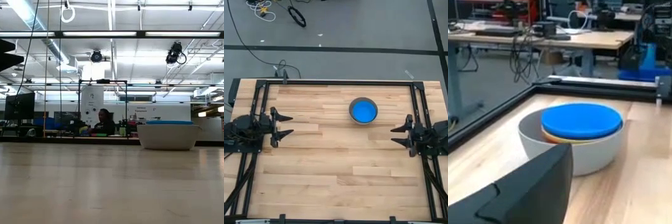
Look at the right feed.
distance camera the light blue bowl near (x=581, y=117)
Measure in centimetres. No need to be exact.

50 centimetres.

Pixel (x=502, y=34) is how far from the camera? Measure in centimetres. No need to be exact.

254 centimetres.

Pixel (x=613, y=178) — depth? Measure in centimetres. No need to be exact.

46 centimetres.

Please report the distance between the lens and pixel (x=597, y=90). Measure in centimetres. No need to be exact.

83 centimetres.

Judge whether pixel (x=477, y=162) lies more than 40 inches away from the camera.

No.

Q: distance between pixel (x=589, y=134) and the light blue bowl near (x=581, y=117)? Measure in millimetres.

67 millimetres.

